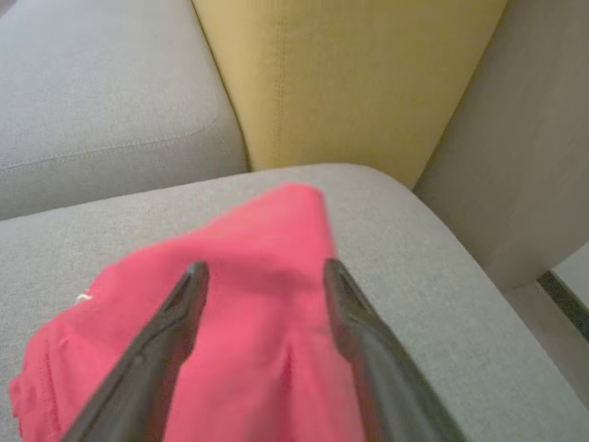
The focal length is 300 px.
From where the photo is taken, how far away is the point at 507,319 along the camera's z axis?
23.8 centimetres

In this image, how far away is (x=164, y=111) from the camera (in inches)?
17.95

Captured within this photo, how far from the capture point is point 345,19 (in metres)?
0.331

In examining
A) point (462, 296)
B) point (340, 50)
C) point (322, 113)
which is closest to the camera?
point (462, 296)

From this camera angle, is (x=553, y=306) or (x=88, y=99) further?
(x=553, y=306)

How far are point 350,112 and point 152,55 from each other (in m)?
0.402

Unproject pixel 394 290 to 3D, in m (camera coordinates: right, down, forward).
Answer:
(0.080, 0.056, 0.249)

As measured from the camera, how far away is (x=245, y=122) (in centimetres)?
48.9

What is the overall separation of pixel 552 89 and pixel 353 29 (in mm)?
241

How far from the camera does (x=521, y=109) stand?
414 mm

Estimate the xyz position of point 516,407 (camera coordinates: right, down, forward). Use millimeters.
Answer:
(142, 118, 194)

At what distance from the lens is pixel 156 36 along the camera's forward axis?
2.031ft

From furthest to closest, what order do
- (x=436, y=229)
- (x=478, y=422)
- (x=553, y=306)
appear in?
(x=553, y=306)
(x=436, y=229)
(x=478, y=422)

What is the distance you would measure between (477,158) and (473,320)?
1.099 feet

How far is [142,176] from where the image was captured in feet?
1.460

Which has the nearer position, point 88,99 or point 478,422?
point 478,422

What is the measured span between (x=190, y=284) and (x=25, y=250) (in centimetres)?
25.1

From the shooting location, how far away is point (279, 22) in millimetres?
336

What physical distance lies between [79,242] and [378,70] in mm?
375

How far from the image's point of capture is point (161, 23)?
0.678 metres

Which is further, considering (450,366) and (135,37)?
(135,37)

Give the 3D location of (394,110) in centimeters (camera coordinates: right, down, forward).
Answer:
(13.3, -14.7, 43.6)

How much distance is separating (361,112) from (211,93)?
0.831ft
